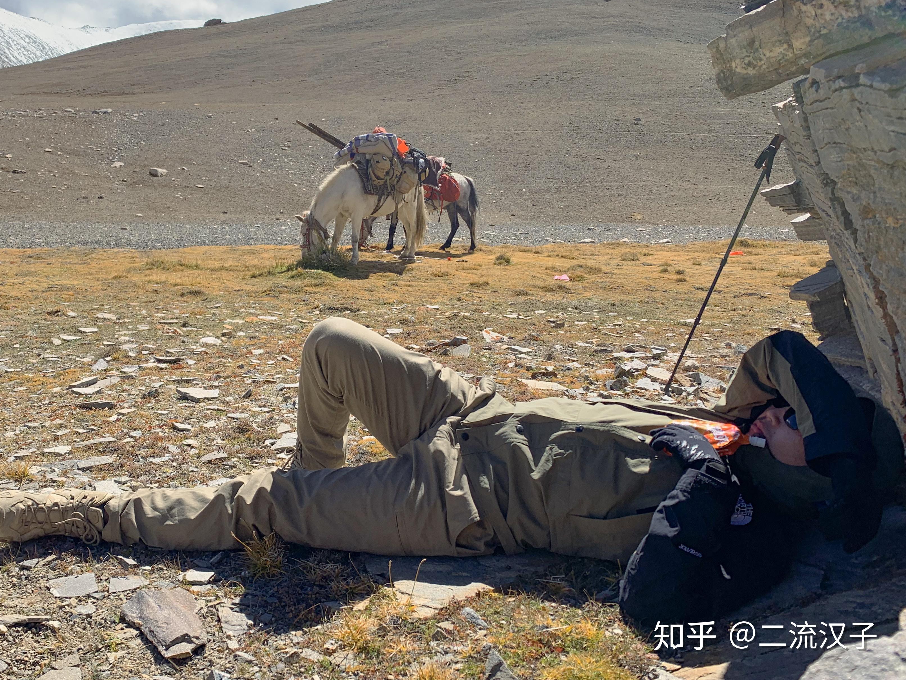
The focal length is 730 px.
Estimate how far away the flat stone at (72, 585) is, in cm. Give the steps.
Edges: (50, 590), (96, 582)
Actual size: about 17.9 cm
Size in the image = sqrt((96 - 50)^2 + (590 - 582)^2) = 47 px
Distance = focal length * actual size / size in the image = 730 * 17.9 / 47 = 278.0 cm
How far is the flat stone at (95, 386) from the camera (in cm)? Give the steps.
Edges: (71, 391), (120, 377)
Actual size: about 36.2 cm
Size in the image = sqrt((120 - 71)^2 + (391 - 377)^2) = 51 px
Distance = focal length * actual size / size in the image = 730 * 36.2 / 51 = 518.2 cm
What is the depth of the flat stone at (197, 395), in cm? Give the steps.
Edges: (176, 391), (219, 394)
Actual size: about 30.0 cm
Size in the image = sqrt((219 - 176)^2 + (394 - 391)^2) = 43 px
Distance = focal length * actual size / size in the image = 730 * 30.0 / 43 = 509.3 cm
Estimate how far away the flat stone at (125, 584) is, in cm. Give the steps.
Edges: (108, 584), (146, 583)
Actual size: about 14.7 cm
Size in the image = sqrt((146 - 108)^2 + (584 - 583)^2) = 38 px
Distance = focal length * actual size / size in the image = 730 * 14.7 / 38 = 282.4 cm
